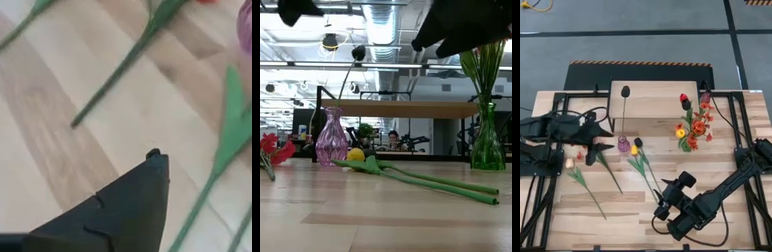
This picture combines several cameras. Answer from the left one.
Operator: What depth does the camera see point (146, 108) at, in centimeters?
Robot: around 30.5 cm
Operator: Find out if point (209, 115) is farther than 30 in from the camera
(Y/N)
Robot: N
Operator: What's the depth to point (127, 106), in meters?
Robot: around 0.307 m
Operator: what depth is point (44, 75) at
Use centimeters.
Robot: around 33.5 cm
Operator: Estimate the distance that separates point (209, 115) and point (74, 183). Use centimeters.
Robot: around 12.5 cm
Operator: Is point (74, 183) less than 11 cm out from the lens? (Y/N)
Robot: N
